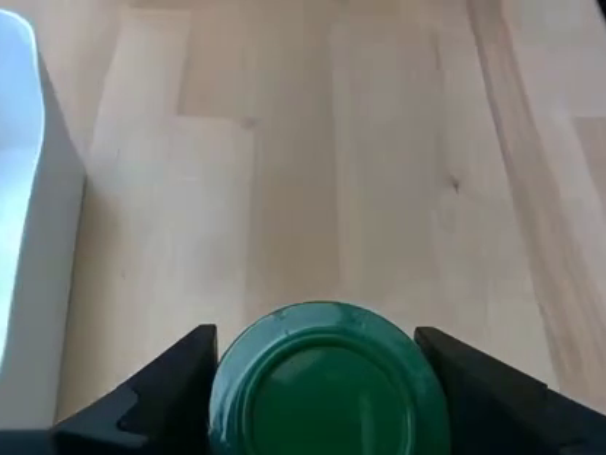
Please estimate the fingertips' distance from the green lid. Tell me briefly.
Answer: Close to 3.1 centimetres.
